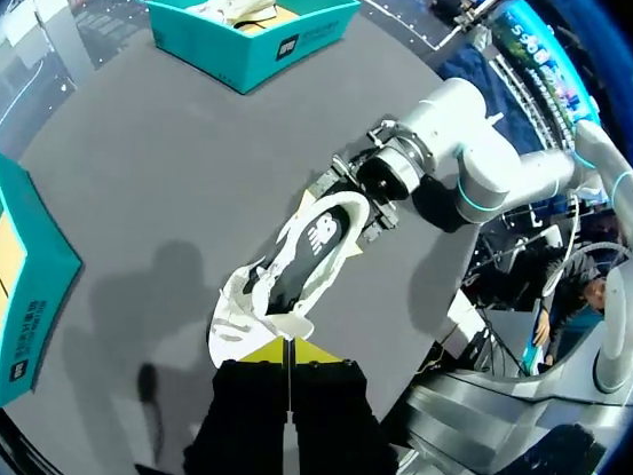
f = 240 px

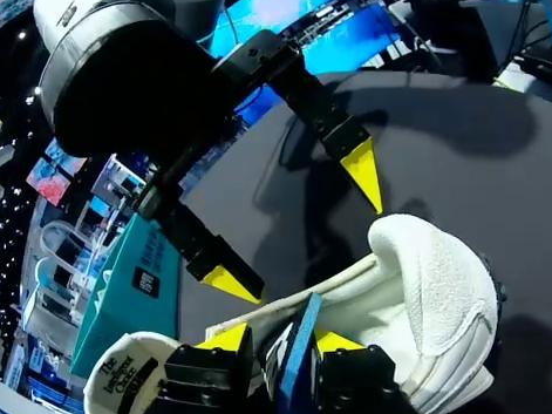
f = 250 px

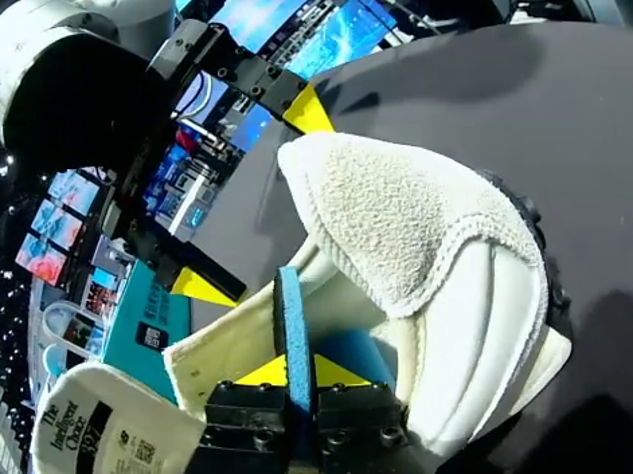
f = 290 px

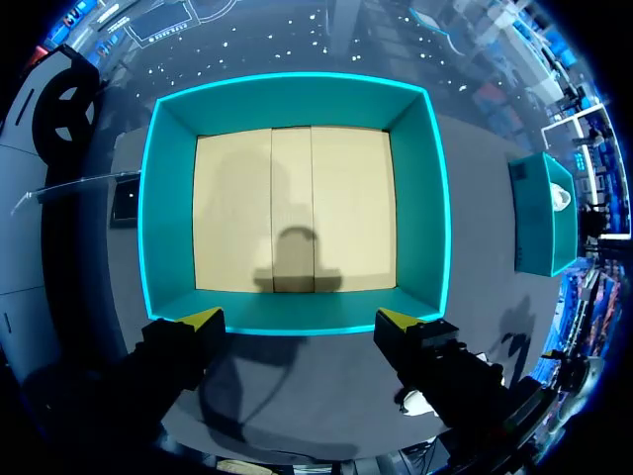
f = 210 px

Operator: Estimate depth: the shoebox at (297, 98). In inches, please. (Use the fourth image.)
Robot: 9.6
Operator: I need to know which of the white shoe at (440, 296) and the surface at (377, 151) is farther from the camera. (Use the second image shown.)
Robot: surface at (377, 151)
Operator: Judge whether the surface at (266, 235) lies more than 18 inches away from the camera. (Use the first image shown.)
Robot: Nope.
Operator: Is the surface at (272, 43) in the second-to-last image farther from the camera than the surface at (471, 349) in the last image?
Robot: Yep.
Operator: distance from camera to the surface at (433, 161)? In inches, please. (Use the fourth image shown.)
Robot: 8.5
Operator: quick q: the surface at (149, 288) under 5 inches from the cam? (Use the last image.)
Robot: Nope.
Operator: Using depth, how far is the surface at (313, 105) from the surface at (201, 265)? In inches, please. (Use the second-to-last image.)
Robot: 3.9
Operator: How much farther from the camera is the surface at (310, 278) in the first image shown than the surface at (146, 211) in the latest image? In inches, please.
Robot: 5.1
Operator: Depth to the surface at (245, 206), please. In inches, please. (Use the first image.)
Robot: 14.0
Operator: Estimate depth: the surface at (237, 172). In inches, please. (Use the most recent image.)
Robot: 12.8
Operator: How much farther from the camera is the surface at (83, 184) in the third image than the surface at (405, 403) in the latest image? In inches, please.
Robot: 138.4
